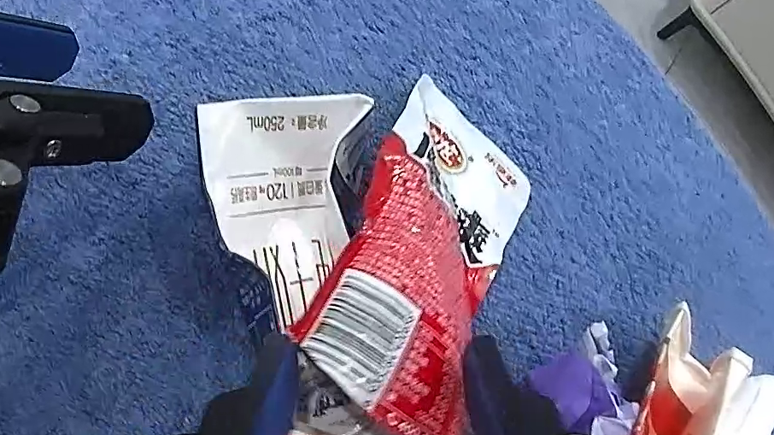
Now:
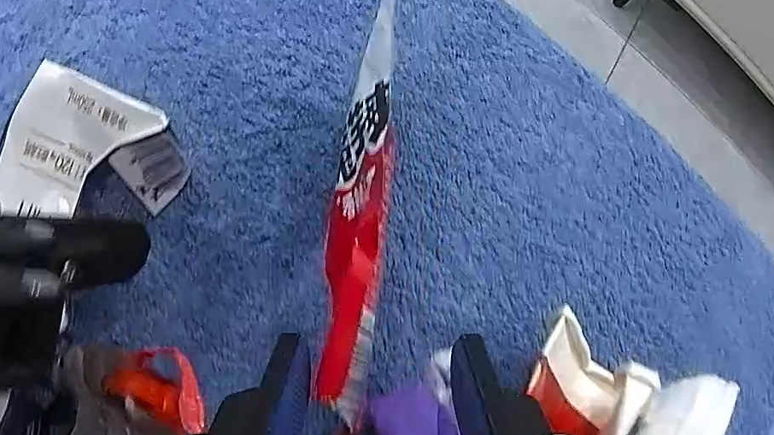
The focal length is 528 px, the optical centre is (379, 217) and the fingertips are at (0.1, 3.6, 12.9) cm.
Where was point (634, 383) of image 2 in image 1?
[737, 365]
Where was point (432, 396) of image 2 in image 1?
[587, 360]
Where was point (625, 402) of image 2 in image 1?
[728, 383]
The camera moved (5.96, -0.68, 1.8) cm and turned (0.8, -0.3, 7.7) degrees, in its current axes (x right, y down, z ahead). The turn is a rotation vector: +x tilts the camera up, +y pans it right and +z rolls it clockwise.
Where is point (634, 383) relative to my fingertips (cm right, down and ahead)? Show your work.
Same point in image 1: (737, 365)
Lens distortion: too large to triangulate
Depth by eye ≈ 12.5 cm
Right of the camera ≈ 6.8 cm
Down from the camera ≈ 4.5 cm
From the fingertips = (right, down, depth) - fingertips = (6.8, 4.5, 12.5) - (0.1, 3.6, 12.9) = (6.7, 0.9, -0.4) cm
Between the fingers? no
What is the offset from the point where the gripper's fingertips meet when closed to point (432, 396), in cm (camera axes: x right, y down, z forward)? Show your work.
Same point in image 1: (587, 360)
Lens distortion: too large to triangulate
Depth by eye ≈ 13.6 cm
Right of the camera ≈ 1.4 cm
Down from the camera ≈ 4.8 cm
From the fingertips = (right, down, depth) - fingertips = (1.4, 4.8, 13.6) - (0.1, 3.6, 12.9) = (1.3, 1.2, 0.7) cm
Between the fingers? maybe
